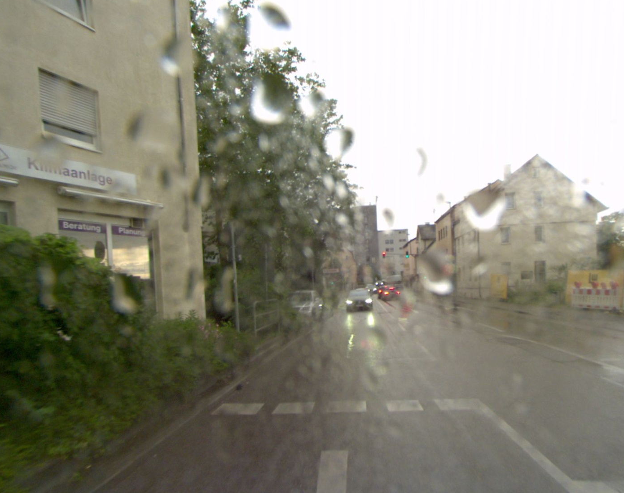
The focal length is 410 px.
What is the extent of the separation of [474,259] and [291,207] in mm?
20353

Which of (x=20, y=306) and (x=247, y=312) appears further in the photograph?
(x=247, y=312)

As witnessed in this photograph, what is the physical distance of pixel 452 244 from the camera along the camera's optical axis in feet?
149

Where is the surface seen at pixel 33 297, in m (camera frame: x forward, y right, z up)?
(3.58, -2.34, -0.45)

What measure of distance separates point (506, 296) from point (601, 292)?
1073 centimetres

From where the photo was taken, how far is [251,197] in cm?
1863

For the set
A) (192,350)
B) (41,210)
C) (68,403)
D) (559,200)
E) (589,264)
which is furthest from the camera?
(559,200)

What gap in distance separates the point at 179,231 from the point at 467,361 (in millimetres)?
7876

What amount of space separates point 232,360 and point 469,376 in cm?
435

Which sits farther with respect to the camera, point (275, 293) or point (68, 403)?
point (275, 293)

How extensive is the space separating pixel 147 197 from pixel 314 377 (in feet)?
19.8

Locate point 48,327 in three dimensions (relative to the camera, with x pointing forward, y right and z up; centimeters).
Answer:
(377, -236, -75)

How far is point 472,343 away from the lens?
1132 cm

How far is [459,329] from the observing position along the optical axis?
15.0m

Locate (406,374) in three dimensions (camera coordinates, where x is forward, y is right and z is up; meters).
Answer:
(7.63, 1.86, -2.49)

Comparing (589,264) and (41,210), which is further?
(589,264)

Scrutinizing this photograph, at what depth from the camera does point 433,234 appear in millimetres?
64178

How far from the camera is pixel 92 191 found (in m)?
8.92

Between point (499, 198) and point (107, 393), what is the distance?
3464 centimetres

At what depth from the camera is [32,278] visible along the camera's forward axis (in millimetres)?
3885

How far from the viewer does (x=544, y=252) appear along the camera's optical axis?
32.8 meters

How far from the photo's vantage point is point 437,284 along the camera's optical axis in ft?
197

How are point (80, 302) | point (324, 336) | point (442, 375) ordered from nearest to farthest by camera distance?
point (80, 302) → point (442, 375) → point (324, 336)
